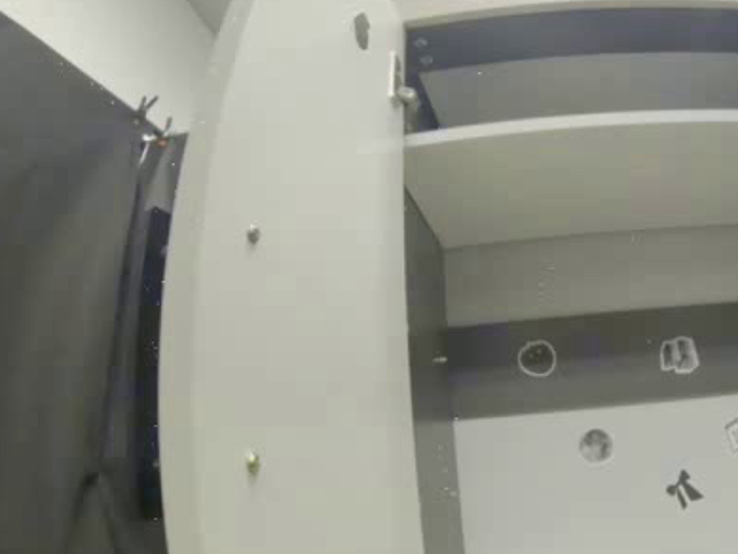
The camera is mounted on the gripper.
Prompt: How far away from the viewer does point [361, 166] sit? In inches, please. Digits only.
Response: 16.8

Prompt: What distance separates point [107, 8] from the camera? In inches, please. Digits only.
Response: 71.9

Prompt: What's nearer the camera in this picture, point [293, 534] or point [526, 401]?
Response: point [293, 534]

